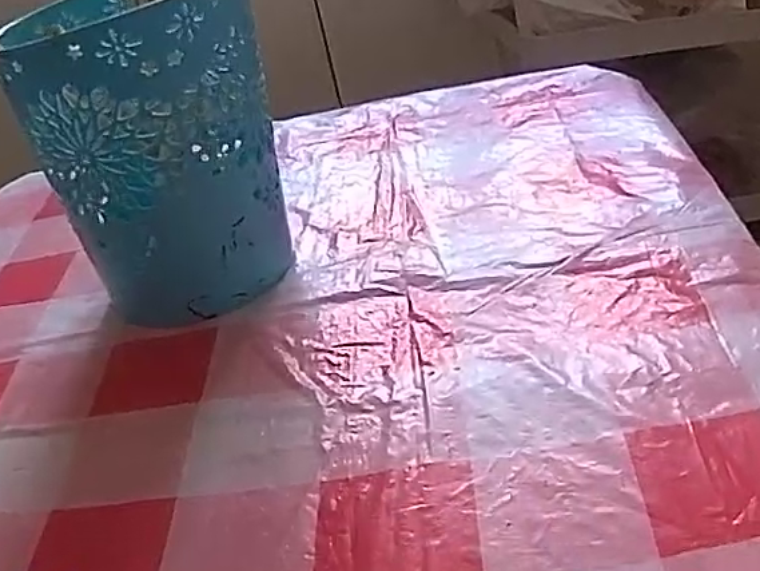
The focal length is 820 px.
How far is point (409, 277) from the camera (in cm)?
39.0
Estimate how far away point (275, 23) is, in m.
1.168
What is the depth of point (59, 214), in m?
0.556
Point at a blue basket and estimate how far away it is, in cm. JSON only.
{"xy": [143, 111], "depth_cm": 33.0}
